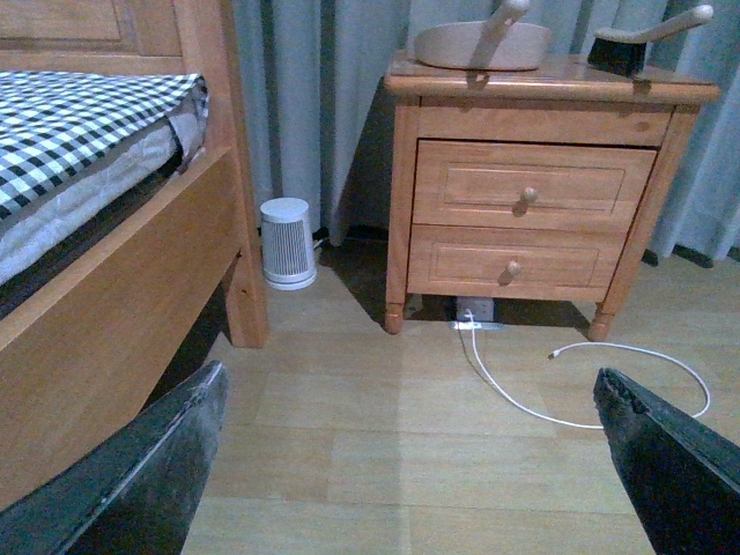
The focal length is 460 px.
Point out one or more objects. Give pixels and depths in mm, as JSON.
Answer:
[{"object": "counter", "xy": [544, 126], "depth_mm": 699}, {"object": "bed", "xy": [117, 301], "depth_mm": 413}]

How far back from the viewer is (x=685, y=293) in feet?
3.480

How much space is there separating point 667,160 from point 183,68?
74.8 centimetres

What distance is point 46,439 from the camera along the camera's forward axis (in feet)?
1.056

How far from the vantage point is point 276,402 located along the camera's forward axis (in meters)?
0.797

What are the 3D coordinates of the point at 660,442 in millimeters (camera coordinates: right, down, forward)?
(51, 28, 80)

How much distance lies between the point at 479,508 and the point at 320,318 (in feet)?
1.630

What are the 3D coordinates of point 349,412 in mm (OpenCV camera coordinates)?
(-33, 217, 780)

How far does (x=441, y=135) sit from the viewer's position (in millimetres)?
723

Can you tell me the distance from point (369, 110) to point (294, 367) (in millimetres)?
592

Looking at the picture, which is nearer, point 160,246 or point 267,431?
point 160,246

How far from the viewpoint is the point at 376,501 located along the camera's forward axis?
645mm

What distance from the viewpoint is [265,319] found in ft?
3.042

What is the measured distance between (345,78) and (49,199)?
2.428ft

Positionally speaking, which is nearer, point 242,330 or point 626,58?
point 626,58

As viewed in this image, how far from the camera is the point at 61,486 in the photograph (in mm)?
65

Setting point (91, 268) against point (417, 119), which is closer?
point (91, 268)

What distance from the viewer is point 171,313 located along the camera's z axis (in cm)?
51.8
